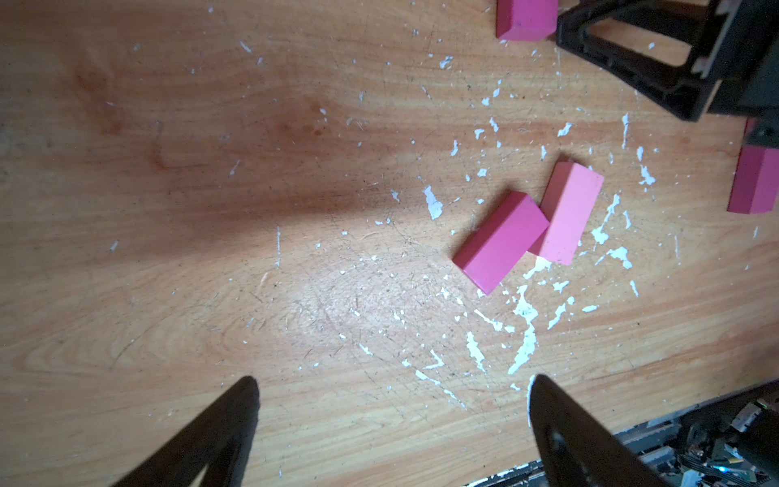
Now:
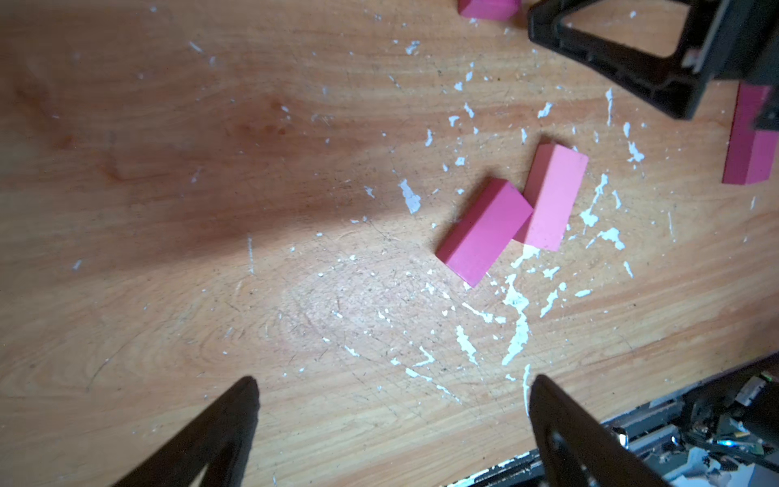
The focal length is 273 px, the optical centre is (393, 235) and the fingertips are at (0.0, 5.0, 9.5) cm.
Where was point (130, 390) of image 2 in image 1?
[151, 372]
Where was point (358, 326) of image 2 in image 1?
[374, 325]
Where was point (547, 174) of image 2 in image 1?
[564, 190]
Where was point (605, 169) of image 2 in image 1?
[618, 190]
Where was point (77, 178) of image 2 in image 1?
[124, 163]
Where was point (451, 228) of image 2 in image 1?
[470, 236]
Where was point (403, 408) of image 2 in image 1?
[410, 410]
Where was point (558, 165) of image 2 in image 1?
[574, 183]
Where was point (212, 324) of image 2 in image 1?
[236, 313]
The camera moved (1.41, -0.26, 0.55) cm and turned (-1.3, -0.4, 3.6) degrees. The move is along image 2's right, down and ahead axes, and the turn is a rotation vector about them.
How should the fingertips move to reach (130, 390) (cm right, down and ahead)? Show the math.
Same point in image 1: (151, 372)
Lens distortion: small
Corrected for the turn = (151, 372) rotated by (1.3, 0.4, -3.6) degrees = (166, 378)
Shift in x = 166 - 130 = 36 px
Pixels from centre = 166 - 393 = -227 px
Depth = (focal length * move right - pixels from centre * move ahead) / shift = (273 * 1.41 - (-227) * 0.55) / 36 = (384.93 - (-124.85)) / 36 = 509.78 / 36 = 14.2 cm
Right of the camera ≈ -13.7 cm
Down from the camera ≈ 7.6 cm
From the fingertips = (right, down, depth) - fingertips = (-13.7, 7.6, 14.2) - (0.0, 5.0, 9.5) = (-13.7, 2.6, 4.7) cm
Is that point where the fingertips would close? no
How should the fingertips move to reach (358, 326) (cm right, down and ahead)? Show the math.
Same point in image 1: (374, 325)
Lens distortion: small
Corrected for the turn = (374, 325) rotated by (1.3, 0.4, -3.6) degrees = (381, 319)
Shift in x = 381 - 358 = 23 px
Pixels from centre = 381 - 393 = -12 px
Depth = (focal length * move right - pixels from centre * move ahead) / shift = (273 * 1.41 - (-12) * 0.55) / 23 = (384.93 - (-6.6)) / 23 = 391.53 / 23 = 17.0 cm
Right of the camera ≈ -2.2 cm
Down from the camera ≈ 5.3 cm
From the fingertips = (right, down, depth) - fingertips = (-2.2, 5.3, 17.0) - (0.0, 5.0, 9.5) = (-2.2, 0.3, 7.5) cm
Is that point where the fingertips would close? no
